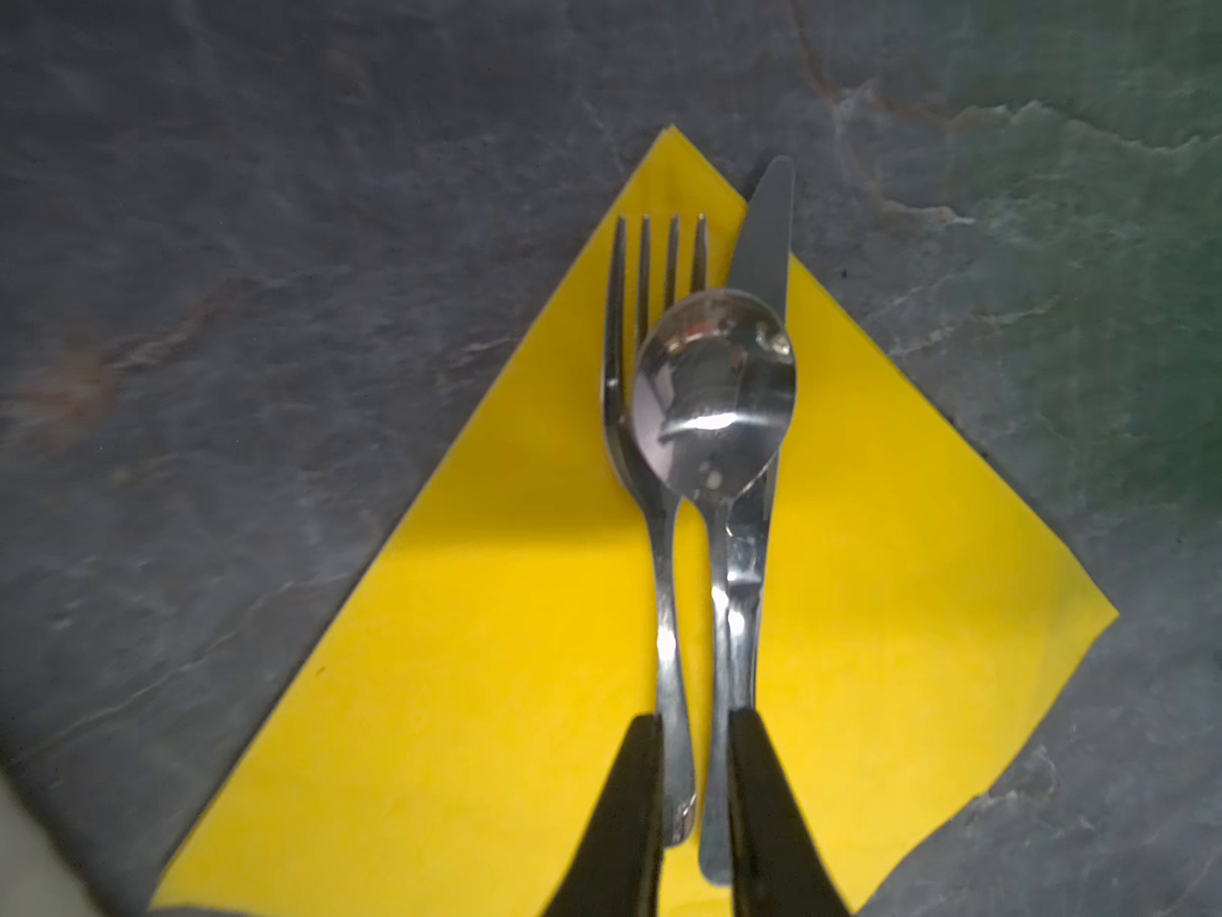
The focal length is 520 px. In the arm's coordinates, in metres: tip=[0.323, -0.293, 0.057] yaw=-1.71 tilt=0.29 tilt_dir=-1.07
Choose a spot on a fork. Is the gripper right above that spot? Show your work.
Fork: at (667, 604)
Spot straight below the gripper: (642, 617)
Error right in the picture ≈ 0.007 m
Error up in the picture ≈ 0.003 m
Picture right, in the arm's axes = (cos(yaw), sin(yaw)) = (cos(-1.71), sin(-1.71)) = (-0.139, -0.990)
Picture up, in the arm's axes = (-sin(yaw), cos(yaw)) = (0.990, -0.139)
Move = error right × picture right + error up × picture up = 0.007 × (-0.139, -0.990) + 0.003 × (0.990, -0.139) = (0.002, -0.007) m
Goal = tip + move = (0.323, -0.293) + (0.002, -0.007) = (0.325, -0.300) m
Distance to move = √(0.002² + (-0.007)²) = 0.007 m
Lined up (within 0.02 m)? 0.007 < 0.02, so yes
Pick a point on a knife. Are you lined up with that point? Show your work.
Knife: at (764, 230)
Spot straight below the gripper: (642, 617)
Error right in the picture ≈ 0.027 m
Error up in the picture ≈ 0.086 m
Picture right, in the arm's axes = (cos(yaw), sin(yaw)) = (cos(-1.71), sin(-1.71)) = (-0.139, -0.990)
Picture up, in the arm's axes = (-sin(yaw), cos(yaw)) = (0.990, -0.139)
Move = error right × picture right + error up × picture up = 0.027 × (-0.139, -0.990) + 0.086 × (0.990, -0.139) = (0.081, -0.039) m
Goal = tip + move = (0.323, -0.293) + (0.081, -0.039) = (0.404, -0.332) m
Distance to move = √(0.081² + (-0.039)²) = 0.090 m
Lined up (within 0.02 m)? 0.090 ≥ 0.02, so no
